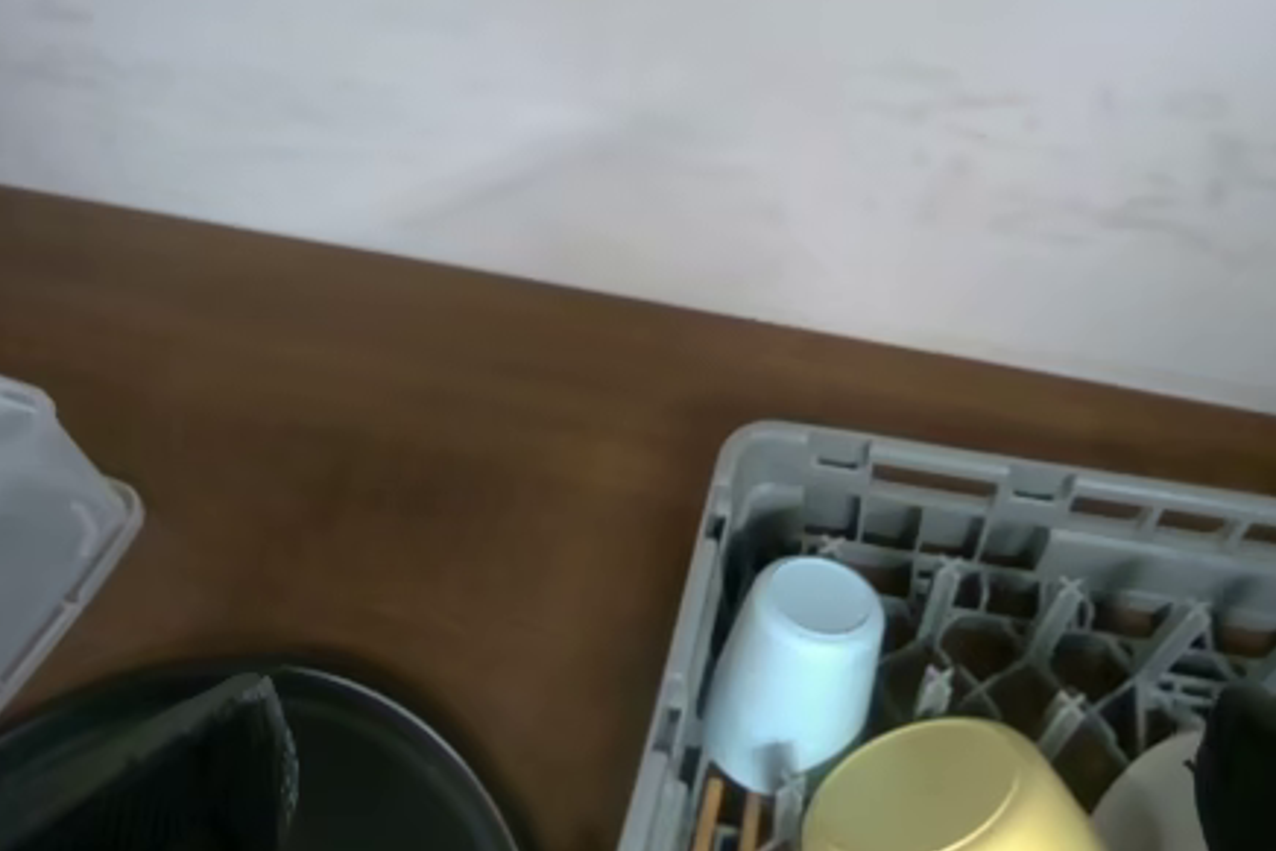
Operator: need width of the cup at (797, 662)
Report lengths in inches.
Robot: I'd say 2.6in.
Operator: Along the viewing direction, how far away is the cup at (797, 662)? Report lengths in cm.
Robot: Roughly 38.0cm from the viewpoint.
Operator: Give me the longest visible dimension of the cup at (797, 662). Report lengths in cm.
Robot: It's 10.1cm long.
